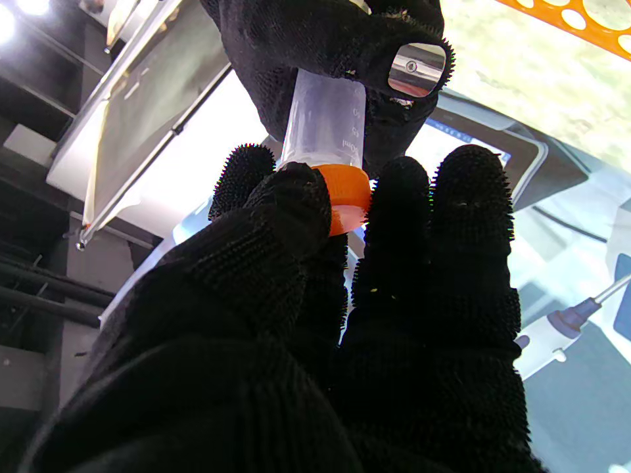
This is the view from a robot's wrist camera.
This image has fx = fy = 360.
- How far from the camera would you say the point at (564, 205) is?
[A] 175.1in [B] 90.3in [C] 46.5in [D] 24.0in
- [D] 24.0in
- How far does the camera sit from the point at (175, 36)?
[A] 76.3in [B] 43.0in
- [A] 76.3in
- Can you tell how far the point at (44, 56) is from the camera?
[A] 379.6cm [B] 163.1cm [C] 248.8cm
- [A] 379.6cm
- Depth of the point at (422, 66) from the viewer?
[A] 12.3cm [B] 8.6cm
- [B] 8.6cm
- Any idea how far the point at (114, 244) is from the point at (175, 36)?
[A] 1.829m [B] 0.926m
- [A] 1.829m
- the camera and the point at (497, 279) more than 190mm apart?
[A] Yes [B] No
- [B] No
